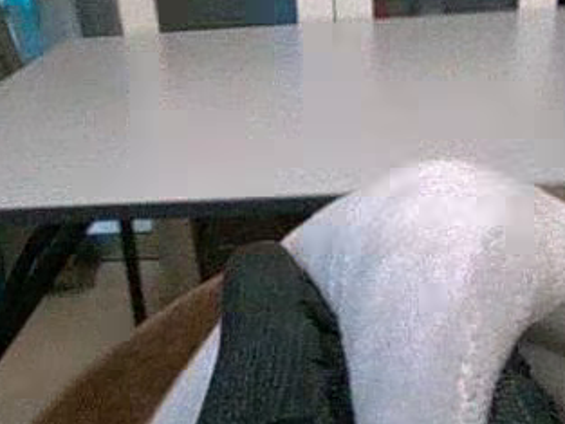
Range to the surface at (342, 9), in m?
Its depth is about 1.110 metres.

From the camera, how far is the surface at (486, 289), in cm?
It's about 6.5 centimetres away.

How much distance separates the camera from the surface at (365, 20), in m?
Somewhere near 1.077 metres.

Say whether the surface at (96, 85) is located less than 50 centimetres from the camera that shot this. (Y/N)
N.

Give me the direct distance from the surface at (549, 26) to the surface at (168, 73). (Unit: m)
roughly 0.500 metres

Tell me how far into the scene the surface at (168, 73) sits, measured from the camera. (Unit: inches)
37.0 inches or so.

